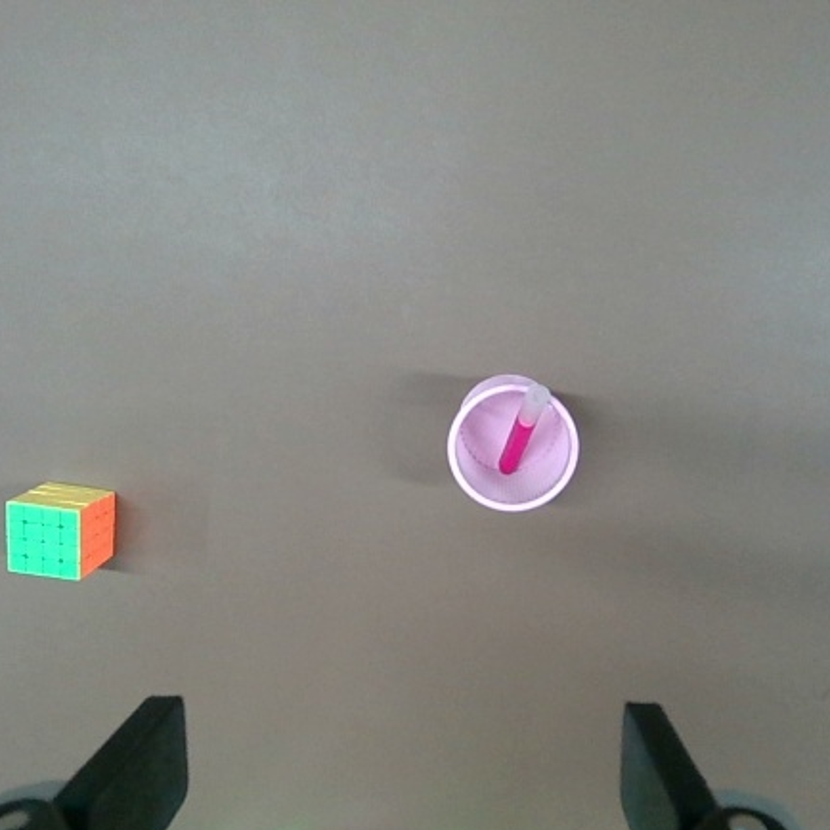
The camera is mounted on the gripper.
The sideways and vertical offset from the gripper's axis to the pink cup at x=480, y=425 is 3.3 cm right and 5.8 cm up.
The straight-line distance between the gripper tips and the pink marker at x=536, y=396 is 36.6 cm.
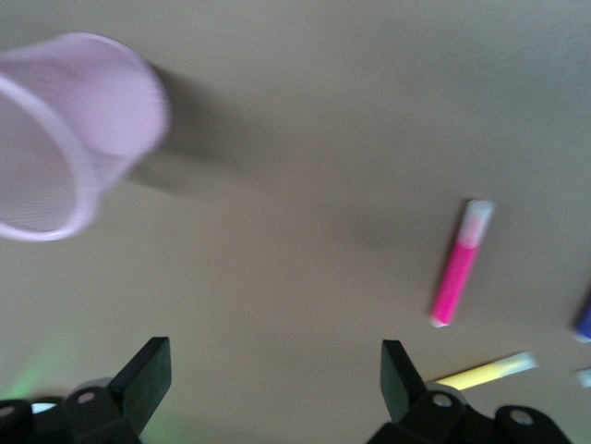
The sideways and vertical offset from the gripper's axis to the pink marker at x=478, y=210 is 14.1 cm right and 6.5 cm up.
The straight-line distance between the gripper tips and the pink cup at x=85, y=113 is 20.2 cm.
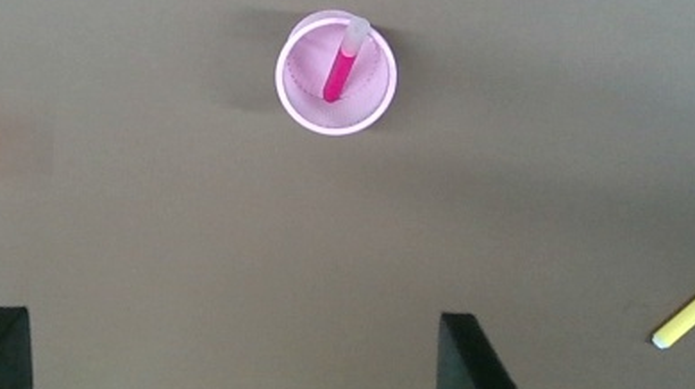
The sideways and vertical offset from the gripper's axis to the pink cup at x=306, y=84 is 3.3 cm right and 3.1 cm up.
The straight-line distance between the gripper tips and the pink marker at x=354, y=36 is 37.5 cm.
